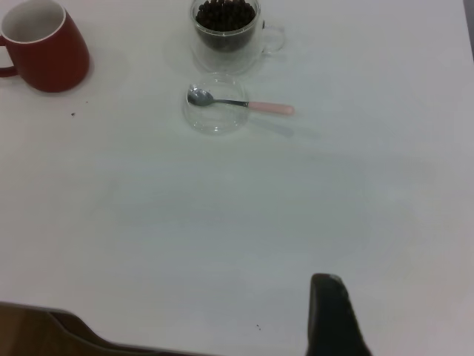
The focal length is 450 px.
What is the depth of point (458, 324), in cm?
44.3
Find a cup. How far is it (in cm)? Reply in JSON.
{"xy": [41, 38], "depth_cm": 51.5}
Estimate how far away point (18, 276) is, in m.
0.477
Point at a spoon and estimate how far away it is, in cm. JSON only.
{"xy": [198, 96], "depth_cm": 57.6}
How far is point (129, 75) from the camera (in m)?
0.600
